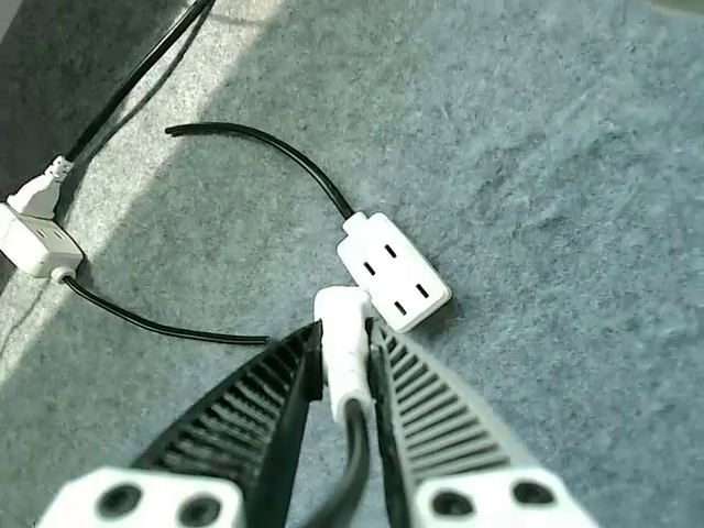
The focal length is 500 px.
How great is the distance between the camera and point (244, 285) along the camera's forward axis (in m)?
0.258

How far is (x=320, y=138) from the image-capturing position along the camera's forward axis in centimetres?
24.2

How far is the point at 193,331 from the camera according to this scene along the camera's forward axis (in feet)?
0.877

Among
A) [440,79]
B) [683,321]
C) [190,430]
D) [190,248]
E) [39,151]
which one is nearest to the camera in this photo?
[190,430]

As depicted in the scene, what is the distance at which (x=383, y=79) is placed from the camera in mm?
232

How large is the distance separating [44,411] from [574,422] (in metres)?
0.300

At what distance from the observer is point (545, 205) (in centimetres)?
21.0

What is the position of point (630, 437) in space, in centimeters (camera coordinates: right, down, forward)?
(11.4, 7.0, 20.3)

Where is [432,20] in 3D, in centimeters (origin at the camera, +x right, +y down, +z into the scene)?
(3.6, -11.0, 22.4)

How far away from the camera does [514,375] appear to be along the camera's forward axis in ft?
0.710

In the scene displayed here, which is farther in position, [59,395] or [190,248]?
[59,395]

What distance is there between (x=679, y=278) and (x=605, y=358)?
0.138 feet

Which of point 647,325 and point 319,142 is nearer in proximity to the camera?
point 647,325

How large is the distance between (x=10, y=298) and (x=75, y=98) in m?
0.132

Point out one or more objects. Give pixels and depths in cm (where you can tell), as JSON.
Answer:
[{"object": "white outlet socket", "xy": [392, 273], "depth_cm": 21.1}, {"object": "white two-prong plug", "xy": [344, 369]}]

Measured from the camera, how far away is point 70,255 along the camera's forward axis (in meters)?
0.282

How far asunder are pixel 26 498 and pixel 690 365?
14.86 inches

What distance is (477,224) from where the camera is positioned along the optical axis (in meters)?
0.219
